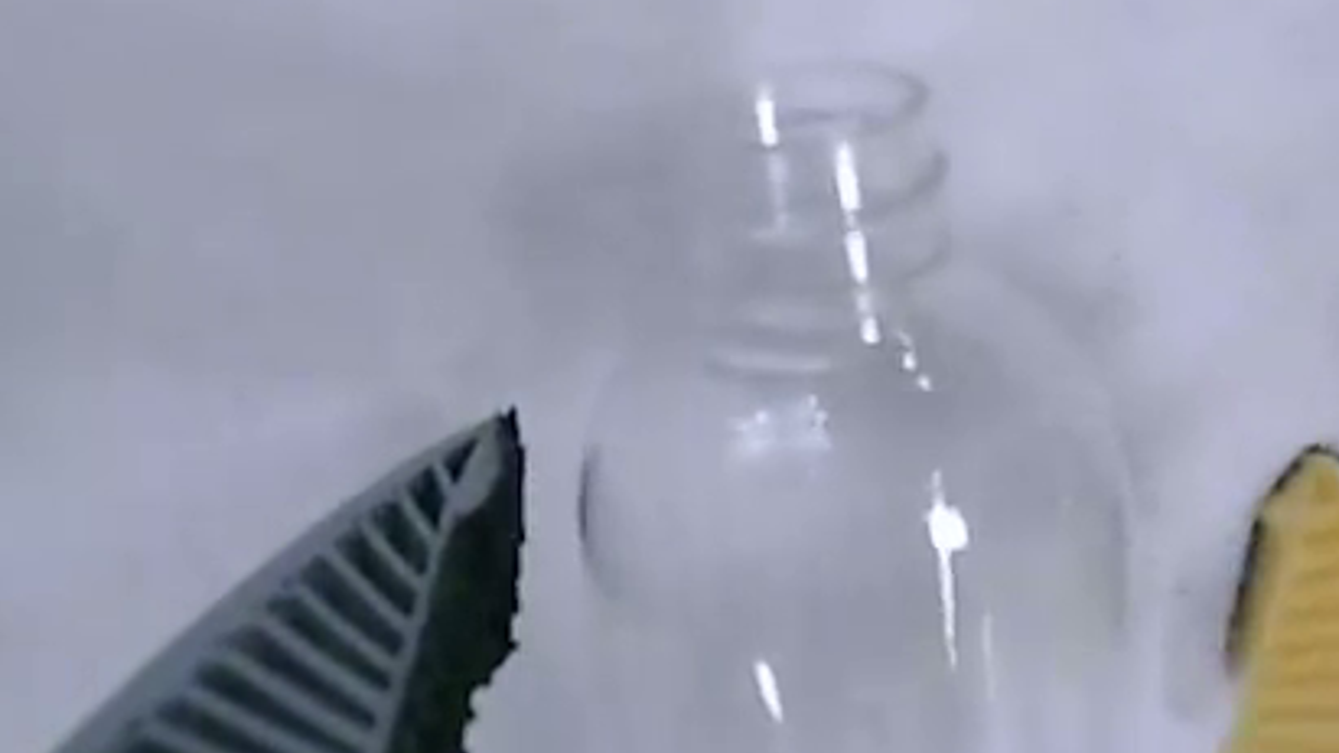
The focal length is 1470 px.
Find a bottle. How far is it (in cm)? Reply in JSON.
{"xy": [851, 487], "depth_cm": 13.4}
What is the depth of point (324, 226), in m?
0.129
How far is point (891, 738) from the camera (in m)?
0.144
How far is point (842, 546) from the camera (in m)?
0.136
